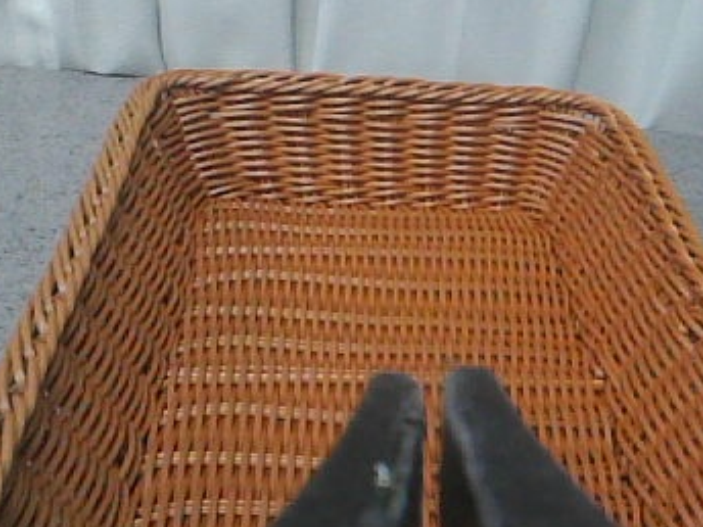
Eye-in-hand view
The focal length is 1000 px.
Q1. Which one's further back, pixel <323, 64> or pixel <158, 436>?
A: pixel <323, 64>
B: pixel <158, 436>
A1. A

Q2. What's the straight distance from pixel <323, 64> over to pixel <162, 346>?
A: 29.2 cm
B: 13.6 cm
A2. A

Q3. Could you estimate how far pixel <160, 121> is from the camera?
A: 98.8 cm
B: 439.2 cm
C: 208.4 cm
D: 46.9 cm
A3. D

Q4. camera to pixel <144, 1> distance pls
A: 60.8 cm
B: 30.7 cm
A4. A

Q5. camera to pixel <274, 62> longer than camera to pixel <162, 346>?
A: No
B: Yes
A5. B

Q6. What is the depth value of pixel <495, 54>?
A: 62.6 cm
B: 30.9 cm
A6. A

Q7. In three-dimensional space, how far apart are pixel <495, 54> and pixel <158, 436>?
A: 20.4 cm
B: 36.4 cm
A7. B

